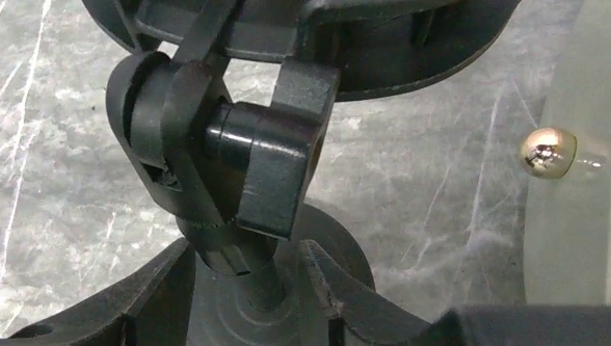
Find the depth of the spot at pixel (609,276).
15 cm, roughly.
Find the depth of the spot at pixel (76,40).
32 cm, roughly.
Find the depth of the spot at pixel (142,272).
11 cm, roughly.
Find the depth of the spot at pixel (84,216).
26 cm, roughly.
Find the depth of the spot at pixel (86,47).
31 cm, roughly.
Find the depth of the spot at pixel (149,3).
9 cm, roughly.
